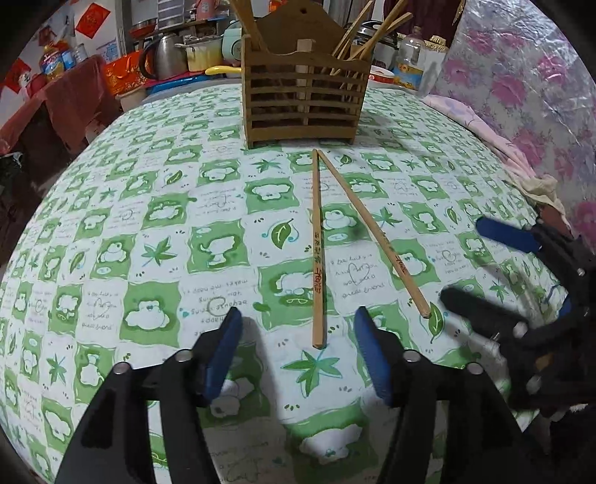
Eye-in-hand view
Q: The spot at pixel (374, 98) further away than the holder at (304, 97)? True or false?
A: True
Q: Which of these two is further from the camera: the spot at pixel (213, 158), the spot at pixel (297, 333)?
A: The spot at pixel (213, 158)
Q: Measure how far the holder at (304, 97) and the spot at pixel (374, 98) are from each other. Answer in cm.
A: 37.2 cm
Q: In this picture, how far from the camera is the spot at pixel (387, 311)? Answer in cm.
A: 13.6 cm
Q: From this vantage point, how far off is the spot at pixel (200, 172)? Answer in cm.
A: 20.4 cm
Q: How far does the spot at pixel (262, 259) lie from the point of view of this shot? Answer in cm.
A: 15.1 cm
